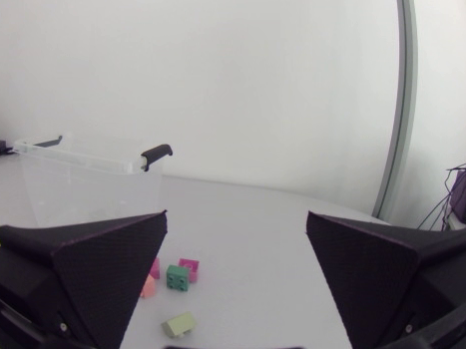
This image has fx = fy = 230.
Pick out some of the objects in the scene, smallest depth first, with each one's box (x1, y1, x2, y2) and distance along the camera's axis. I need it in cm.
- light green toy block: [162, 312, 196, 338], 18.9 cm
- pink toy block: [141, 275, 156, 298], 25.0 cm
- clear plastic box: [14, 133, 173, 227], 27.1 cm
- teal toy block: [167, 265, 190, 291], 27.6 cm
- pink toy block: [179, 258, 199, 283], 31.8 cm

